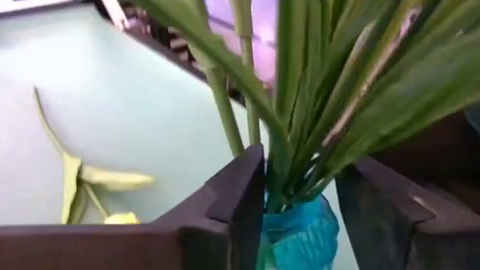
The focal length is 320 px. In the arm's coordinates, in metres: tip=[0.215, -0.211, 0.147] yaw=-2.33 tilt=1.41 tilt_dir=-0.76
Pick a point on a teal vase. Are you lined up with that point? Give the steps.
Teal vase: at (298, 238)
Spot straight below the gripper: (299, 160)
Offset right in the image ≈ 0.000 m
Offset up in the image ≈ -0.015 m
Image right, in the arm's axes = (cos(yaw), sin(yaw)) = (cos(-2.33), sin(-2.33)) = (-0.688, -0.725)
Image up, in the arm's axes = (-sin(yaw), cos(yaw)) = (0.725, -0.688)
Move = offset right × image right + offset up × image up = 0.000 × (-0.688, -0.725) + (-0.015) × (0.725, -0.688) = (-0.011, 0.010) m
Goal = tip + move = (0.215, -0.211) + (-0.011, 0.010) = (0.204, -0.201) m
Length of the move = √((-0.011)² + 0.010²) = 0.015 m
Lined up (within 0.02 m)? 0.015 < 0.02, so yes
